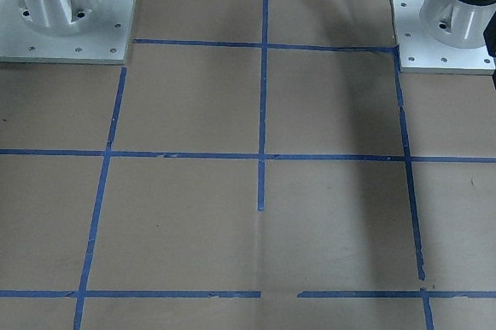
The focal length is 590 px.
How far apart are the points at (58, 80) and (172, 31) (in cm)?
22.0
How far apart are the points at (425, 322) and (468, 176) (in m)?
0.27
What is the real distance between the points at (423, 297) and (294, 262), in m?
0.19
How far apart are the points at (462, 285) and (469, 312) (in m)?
0.04
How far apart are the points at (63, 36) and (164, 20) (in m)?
0.18
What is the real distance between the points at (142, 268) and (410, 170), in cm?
44.6
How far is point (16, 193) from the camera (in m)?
0.91
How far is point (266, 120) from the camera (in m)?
1.00
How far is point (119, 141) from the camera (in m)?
0.97
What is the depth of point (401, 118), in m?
1.02
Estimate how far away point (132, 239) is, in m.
0.89
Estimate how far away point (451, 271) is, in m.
0.88
